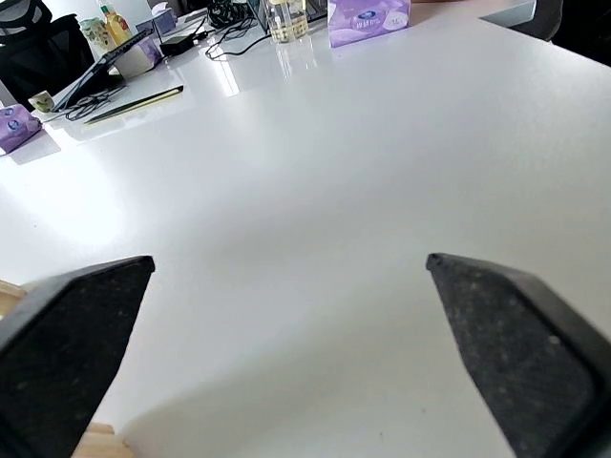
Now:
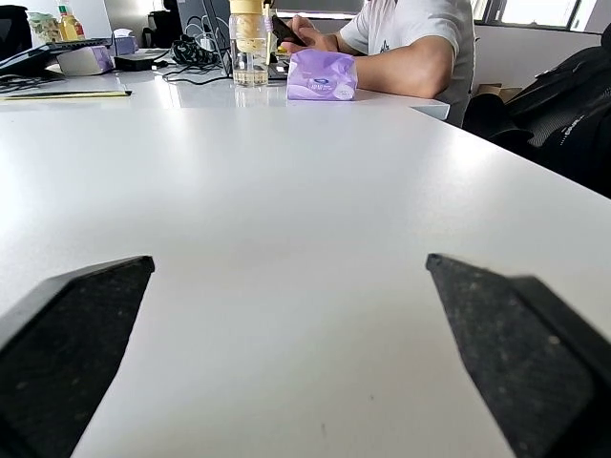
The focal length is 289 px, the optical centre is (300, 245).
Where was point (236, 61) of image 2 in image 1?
[271, 17]
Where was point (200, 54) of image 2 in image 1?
[235, 10]
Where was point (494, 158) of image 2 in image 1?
[592, 80]
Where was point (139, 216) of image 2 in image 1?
[214, 236]
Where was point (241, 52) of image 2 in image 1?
[274, 5]
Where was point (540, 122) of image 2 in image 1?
out of view
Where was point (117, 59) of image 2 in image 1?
[163, 46]
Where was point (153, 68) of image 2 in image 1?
[195, 42]
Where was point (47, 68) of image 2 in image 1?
[109, 73]
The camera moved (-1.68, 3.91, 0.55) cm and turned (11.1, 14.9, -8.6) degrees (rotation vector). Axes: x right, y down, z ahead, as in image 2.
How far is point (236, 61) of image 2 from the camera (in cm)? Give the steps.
In image 1: (271, 17)
Lens distortion: small
With the camera's turn undone = (271, 17) rotated by (-11.1, -14.9, 8.6) degrees = (229, 82)
Disparity in y = 82 - 61 = 21 px
Pixels from centre = 82 - 245 = -163 px
Depth = (focal length × move down - pixels from centre × move ahead) / disparity = (289 × 3.91 - (-163) × 0.55) / 21 = (1129.99 - (-89.65)) / 21 = 1219.64 / 21 = 58.1 cm
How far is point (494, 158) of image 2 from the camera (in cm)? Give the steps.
In image 1: (592, 80)
Lens distortion: too large to triangulate
Estimated depth ≈ 30.2 cm
